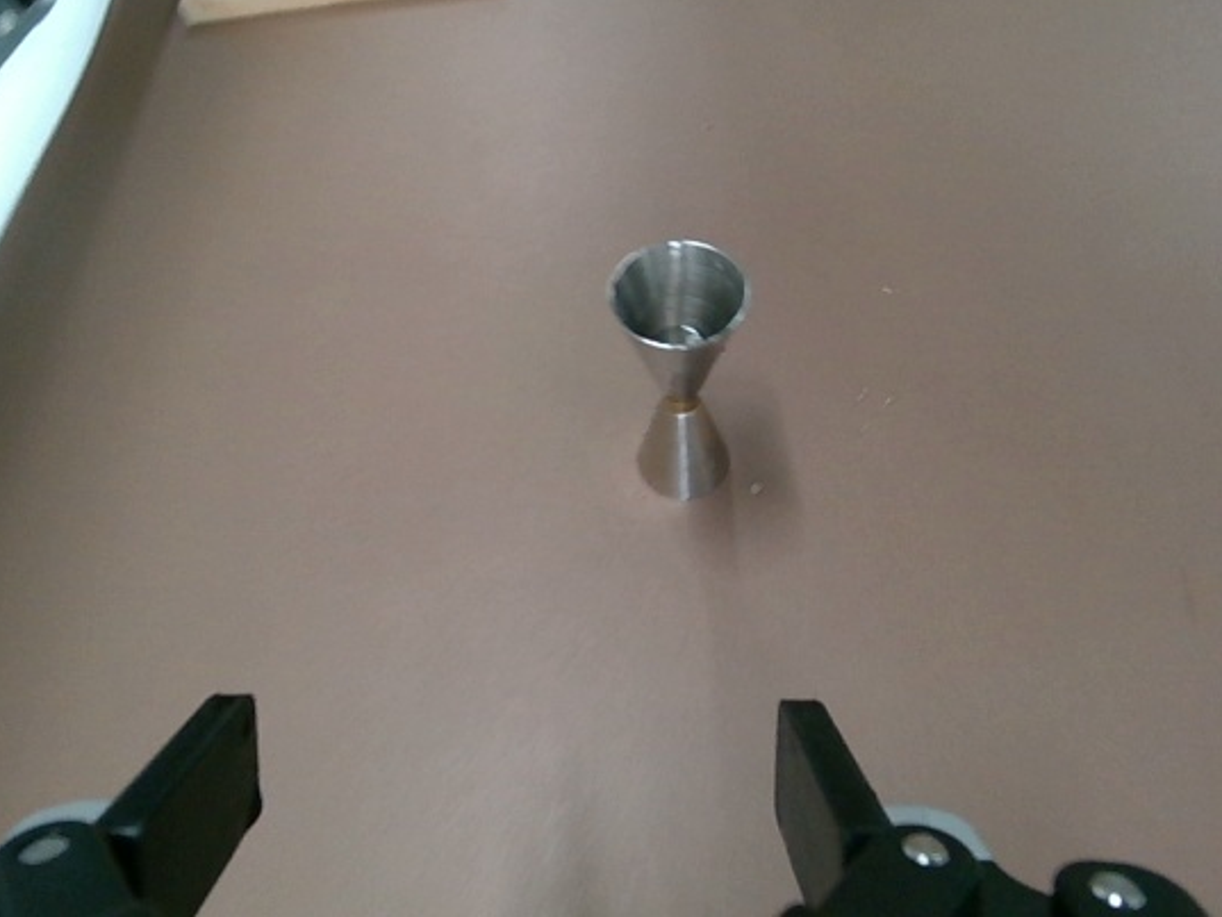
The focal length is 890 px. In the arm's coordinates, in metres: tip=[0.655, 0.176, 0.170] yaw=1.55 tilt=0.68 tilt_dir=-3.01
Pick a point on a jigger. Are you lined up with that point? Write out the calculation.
Jigger: at (676, 292)
Where the gripper would land if it went straight down: (616, 827)
Gap right in the image ≈ 0.038 m
Gap up in the image ≈ 0.176 m
Image right, in the arm's axes = (cos(yaw), sin(yaw)) = (cos(1.55), sin(1.55)) = (0.021, 1.000)
Image up, in the arm's axes = (-sin(yaw), cos(yaw)) = (-1.000, 0.021)
Move = gap right × image right + gap up × image up = 0.038 × (0.021, 1.000) + 0.176 × (-1.000, 0.021) = (-0.175, 0.042) m
Goal = tip + move = (0.655, 0.176) + (-0.175, 0.042) = (0.480, 0.218) m
Distance to move = √((-0.175)² + 0.042²) = 0.180 m
Lined up (within 0.02 m)? 0.180 ≥ 0.02, so no
